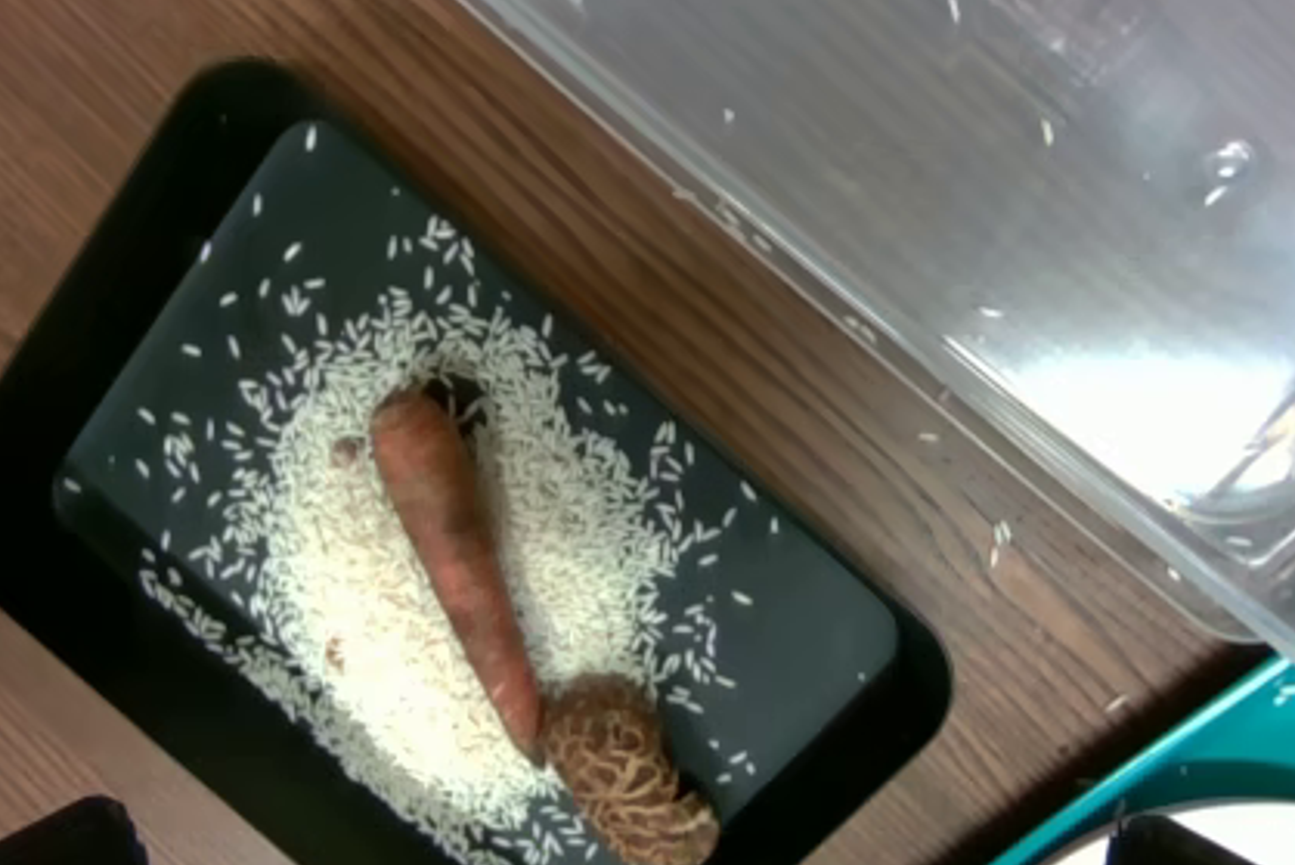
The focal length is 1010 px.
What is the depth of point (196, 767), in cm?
33.0
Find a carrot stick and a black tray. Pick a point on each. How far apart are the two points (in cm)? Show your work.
Carrot stick: at (413, 432), depth ~ 29.6 cm
Black tray: at (54, 525), depth ~ 34.6 cm
Gap across the image ~ 13.8 cm
Depth gap = 34.6 - 29.6 = 5.0 cm
Straight-line distance = sqrt(gap across the image**2 + depth gap**2) = sqrt(13.8**2 + 5.0**2) = 14.7 cm
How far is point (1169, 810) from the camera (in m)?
0.30
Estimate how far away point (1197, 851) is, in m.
0.08
